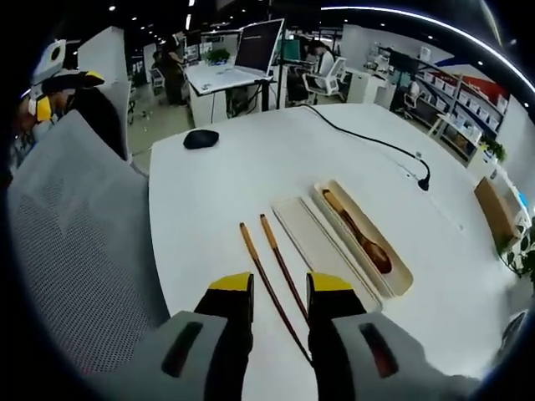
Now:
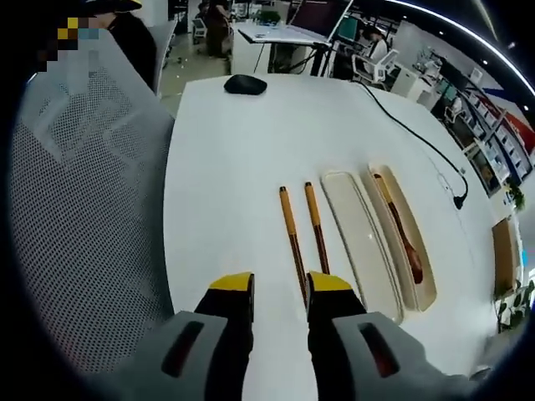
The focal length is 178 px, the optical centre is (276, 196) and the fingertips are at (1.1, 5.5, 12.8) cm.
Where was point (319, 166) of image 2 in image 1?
[271, 197]
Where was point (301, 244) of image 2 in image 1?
[264, 265]
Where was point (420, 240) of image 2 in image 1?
[379, 234]
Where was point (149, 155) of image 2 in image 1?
[132, 214]
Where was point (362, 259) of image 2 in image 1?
[322, 265]
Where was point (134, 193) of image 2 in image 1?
[126, 248]
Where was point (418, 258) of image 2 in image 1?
[381, 250]
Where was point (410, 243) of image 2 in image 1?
[369, 239]
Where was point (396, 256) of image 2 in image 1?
[356, 254]
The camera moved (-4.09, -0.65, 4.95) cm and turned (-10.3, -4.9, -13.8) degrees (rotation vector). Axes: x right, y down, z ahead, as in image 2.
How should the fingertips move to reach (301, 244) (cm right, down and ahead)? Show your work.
Match in image 1: (264, 265)
Lens distortion: too large to triangulate
Depth by eye: about 19.3 cm
Right of the camera: about 2.9 cm
Down from the camera: about 5.4 cm
Offset = (right, down, depth) - fingertips = (2.9, 5.4, 19.3) - (1.1, 5.5, 12.8) = (1.8, -0.1, 6.5) cm
Would closing now pinch that exact spot? no
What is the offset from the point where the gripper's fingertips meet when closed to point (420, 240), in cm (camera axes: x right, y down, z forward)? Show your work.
Match in image 1: (379, 234)
Lens distortion: too large to triangulate
Depth by eye: about 18.5 cm
Right of the camera: about 20.7 cm
Down from the camera: about 6.3 cm
Offset = (right, down, depth) - fingertips = (20.7, 6.3, 18.5) - (1.1, 5.5, 12.8) = (19.6, 0.8, 5.7) cm
Would closing now pinch that exact spot? no
